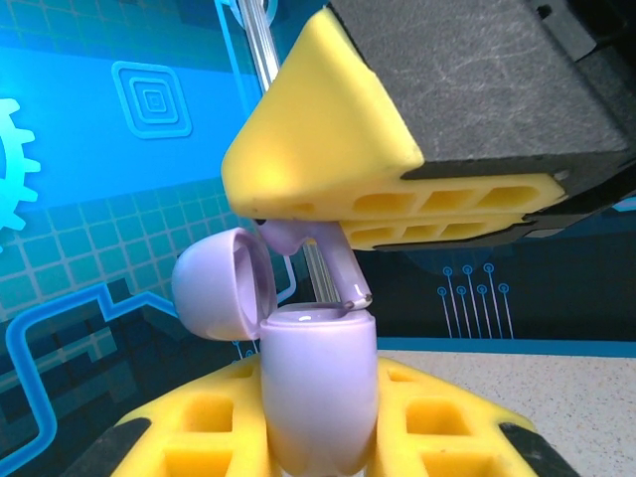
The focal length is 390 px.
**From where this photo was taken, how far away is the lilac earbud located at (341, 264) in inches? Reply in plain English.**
It's 3.0 in away.

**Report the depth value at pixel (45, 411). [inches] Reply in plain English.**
The depth is 16.9 in.

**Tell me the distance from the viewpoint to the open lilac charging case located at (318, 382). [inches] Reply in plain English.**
It's roughly 2.6 in from the lens.

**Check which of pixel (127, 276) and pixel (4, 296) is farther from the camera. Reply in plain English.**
That's pixel (127, 276).

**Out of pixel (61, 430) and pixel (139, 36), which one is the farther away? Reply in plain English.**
Probably pixel (139, 36).

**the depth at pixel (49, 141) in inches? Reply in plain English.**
The camera is 18.6 in from pixel (49, 141).

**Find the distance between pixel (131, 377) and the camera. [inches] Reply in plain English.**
I'd say 20.2 in.

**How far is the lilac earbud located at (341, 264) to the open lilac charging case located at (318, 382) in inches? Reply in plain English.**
They're about 0.9 in apart.

